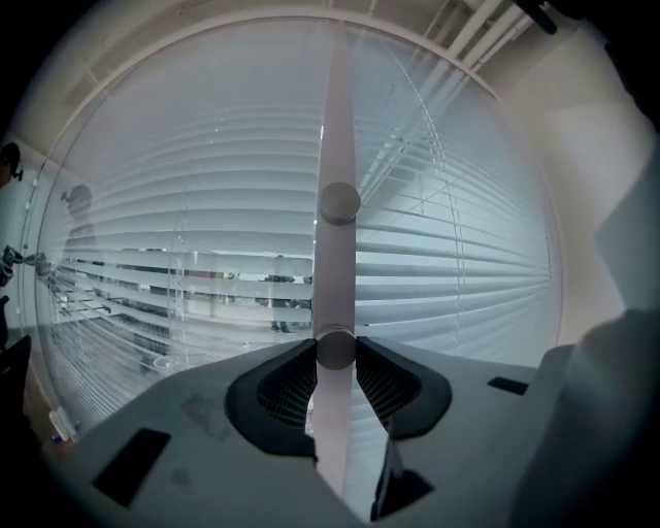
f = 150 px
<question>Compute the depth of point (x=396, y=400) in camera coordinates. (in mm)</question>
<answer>63mm</answer>
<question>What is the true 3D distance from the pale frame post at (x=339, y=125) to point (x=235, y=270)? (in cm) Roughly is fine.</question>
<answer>19cm</answer>
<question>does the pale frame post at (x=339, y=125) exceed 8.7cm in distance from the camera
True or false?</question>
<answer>true</answer>
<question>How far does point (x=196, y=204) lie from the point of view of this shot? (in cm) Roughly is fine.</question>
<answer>12cm</answer>
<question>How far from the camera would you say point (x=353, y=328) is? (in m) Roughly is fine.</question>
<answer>0.12m</answer>
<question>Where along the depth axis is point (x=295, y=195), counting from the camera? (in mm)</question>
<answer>132mm</answer>
